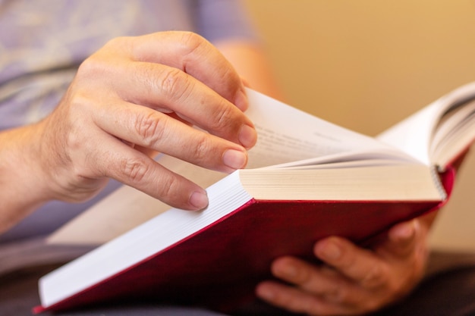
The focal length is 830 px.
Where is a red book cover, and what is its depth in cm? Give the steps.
Pixel: (246, 250)
Edge pixels: (34, 311), (453, 180)
Span in the image = √((453 - 34)² + (311 - 180)²) = 439 px
True span ≈ 19.0 cm
Distance from the camera = focal length × true span / span in the image = 830 × 19.0 / 439 = 35.9 cm
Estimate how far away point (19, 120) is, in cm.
49.4
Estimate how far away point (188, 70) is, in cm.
31.3
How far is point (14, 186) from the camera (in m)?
0.360
